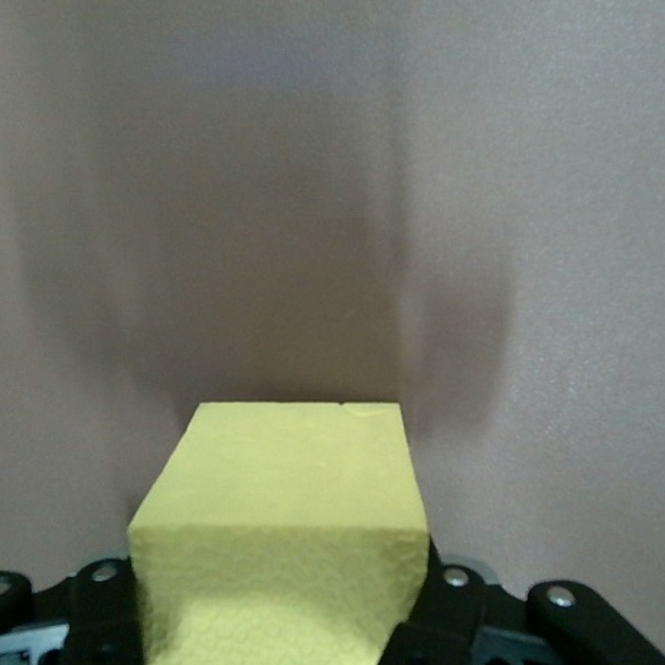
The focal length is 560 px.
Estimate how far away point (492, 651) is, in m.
0.10
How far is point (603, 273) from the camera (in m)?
0.15
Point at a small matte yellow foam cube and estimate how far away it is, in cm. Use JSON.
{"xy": [279, 533], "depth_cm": 10.5}
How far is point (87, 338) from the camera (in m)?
0.18
